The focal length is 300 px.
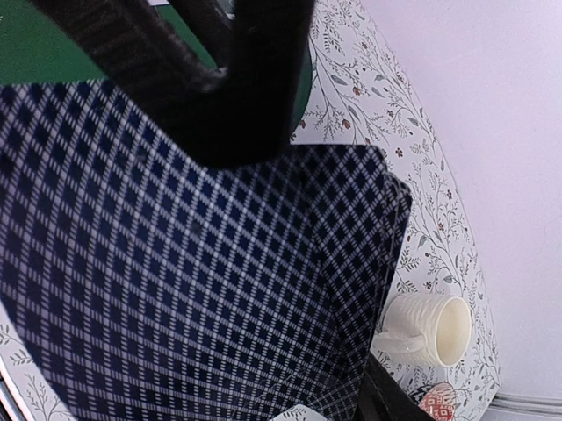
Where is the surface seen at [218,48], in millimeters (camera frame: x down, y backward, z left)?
(-45, -74, 18)

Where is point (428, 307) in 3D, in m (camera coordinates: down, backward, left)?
(0.115, -0.309, -0.171)

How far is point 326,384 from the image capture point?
0.076 m

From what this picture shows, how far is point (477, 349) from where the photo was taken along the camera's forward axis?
454 mm

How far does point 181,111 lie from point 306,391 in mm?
81

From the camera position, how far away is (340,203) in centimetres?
6.5

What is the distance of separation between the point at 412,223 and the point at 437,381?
270 mm

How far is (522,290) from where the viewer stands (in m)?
0.433

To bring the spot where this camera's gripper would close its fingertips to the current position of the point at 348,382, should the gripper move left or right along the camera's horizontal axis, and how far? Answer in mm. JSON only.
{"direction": "right", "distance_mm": 17}

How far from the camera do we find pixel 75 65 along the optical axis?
0.790 ft

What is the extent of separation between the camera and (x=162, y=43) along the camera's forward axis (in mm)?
33

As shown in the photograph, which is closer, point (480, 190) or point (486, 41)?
point (486, 41)

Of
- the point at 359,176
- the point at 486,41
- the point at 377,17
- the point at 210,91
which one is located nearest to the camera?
the point at 210,91

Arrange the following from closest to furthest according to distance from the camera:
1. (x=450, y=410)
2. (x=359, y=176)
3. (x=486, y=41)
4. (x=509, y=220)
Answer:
(x=359, y=176)
(x=450, y=410)
(x=486, y=41)
(x=509, y=220)

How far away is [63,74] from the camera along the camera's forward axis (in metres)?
0.233

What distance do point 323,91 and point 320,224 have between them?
0.369m

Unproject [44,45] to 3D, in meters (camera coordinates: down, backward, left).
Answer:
(-0.183, -0.225, 0.267)

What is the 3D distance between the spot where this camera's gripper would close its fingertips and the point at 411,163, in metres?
0.431

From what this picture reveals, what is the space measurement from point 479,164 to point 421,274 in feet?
0.776

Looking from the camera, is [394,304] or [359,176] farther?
[394,304]

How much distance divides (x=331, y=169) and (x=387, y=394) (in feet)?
0.189

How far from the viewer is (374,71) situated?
1.523 ft

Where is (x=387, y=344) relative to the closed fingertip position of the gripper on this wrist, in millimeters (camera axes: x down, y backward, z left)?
(105, -216, -121)

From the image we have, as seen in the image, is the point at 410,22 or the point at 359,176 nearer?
the point at 359,176

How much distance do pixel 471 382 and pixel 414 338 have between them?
32.5cm

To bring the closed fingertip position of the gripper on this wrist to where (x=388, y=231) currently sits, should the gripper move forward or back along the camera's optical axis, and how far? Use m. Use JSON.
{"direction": "back", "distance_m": 0.032}

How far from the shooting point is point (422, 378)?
0.372 m
